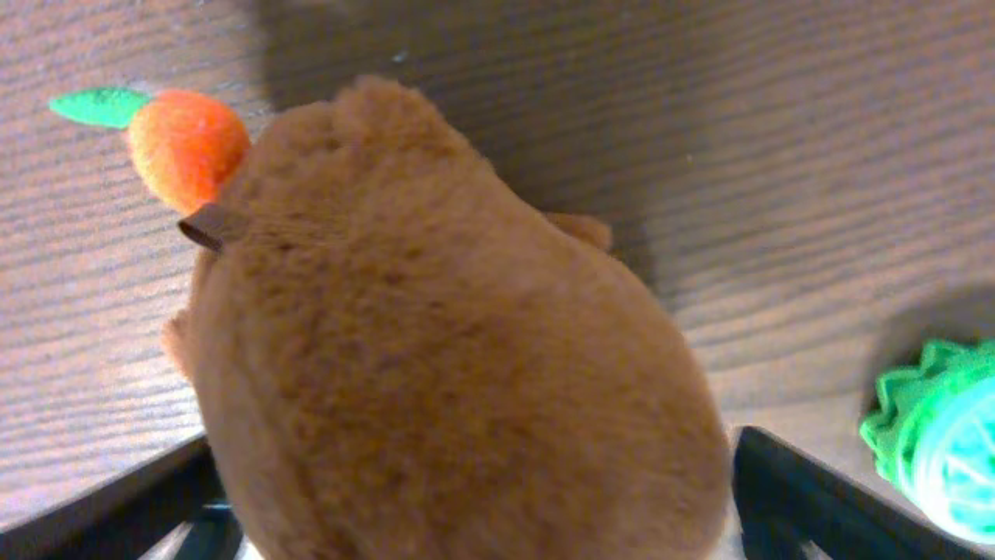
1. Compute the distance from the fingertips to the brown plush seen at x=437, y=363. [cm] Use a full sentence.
From the fingertips, the distance to the brown plush seen at x=437, y=363 comes to 3 cm.
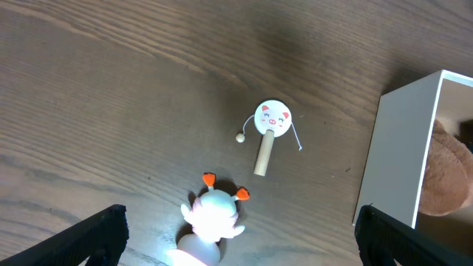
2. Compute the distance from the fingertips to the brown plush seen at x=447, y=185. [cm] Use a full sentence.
From the fingertips, the distance to the brown plush seen at x=447, y=185 comes to 28 cm.
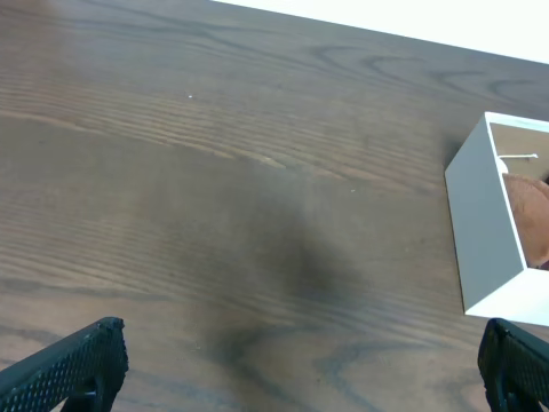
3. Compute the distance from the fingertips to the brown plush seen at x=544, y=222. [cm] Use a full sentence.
From the fingertips, the distance to the brown plush seen at x=544, y=222 comes to 34 cm.
